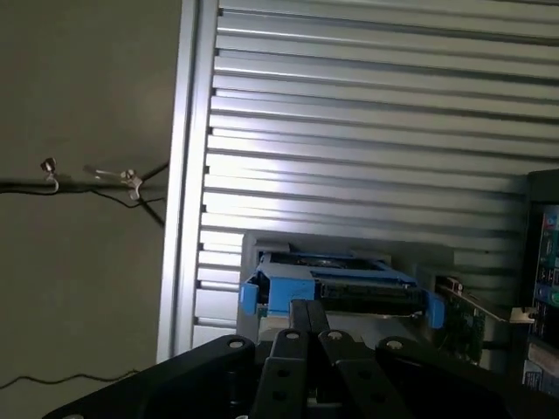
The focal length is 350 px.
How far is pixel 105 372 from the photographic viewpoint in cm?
122.8

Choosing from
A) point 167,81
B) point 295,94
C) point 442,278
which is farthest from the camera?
point 167,81

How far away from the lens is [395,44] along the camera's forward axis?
0.350m

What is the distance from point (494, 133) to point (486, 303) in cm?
18.7

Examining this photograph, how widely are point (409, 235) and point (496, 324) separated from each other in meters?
0.135

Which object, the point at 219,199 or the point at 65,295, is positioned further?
the point at 65,295

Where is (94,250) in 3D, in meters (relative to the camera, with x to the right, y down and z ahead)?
(-0.656, 0.131, 1.214)

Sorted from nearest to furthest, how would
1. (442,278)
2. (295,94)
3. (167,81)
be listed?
(442,278) → (295,94) → (167,81)

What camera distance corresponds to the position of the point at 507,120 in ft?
1.157

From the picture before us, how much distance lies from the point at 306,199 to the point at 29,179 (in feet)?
4.210

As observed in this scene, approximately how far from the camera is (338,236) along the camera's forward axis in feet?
1.175

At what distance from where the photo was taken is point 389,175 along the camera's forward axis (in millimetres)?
356

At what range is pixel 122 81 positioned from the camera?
1.201 metres

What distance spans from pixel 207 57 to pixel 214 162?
4.28 inches

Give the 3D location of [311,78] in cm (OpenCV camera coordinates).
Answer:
(3.3, -13.8, 35.2)

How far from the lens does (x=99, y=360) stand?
1.227 metres

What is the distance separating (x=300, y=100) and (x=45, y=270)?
126.8 cm

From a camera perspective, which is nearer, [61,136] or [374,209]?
[374,209]

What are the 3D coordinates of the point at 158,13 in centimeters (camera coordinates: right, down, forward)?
(-42.2, -69.8, 118.8)

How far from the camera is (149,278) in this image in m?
1.206

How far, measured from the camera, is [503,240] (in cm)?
35.9

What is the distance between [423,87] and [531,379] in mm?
317

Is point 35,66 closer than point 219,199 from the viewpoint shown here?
No
